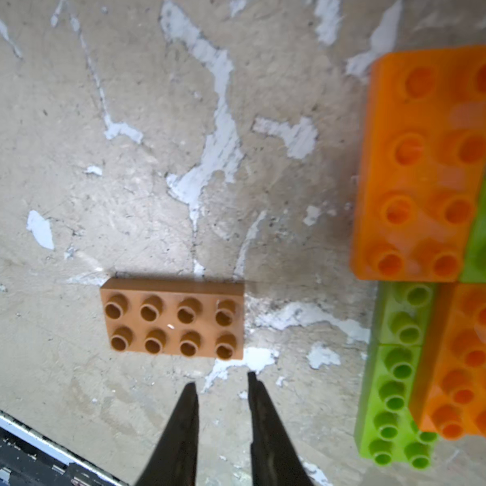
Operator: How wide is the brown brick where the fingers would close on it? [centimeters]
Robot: 3.3
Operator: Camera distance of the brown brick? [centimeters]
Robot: 12.1
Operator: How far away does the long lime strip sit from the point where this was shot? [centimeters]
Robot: 11.2
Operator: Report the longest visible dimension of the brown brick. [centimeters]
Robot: 6.2
